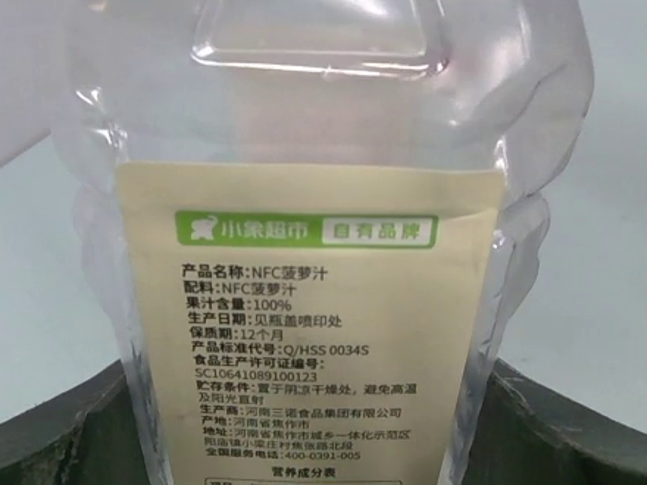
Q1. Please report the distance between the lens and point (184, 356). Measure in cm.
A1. around 9.0 cm

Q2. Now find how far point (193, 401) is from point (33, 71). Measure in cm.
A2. around 67.2 cm

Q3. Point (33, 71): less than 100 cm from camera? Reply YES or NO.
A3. YES

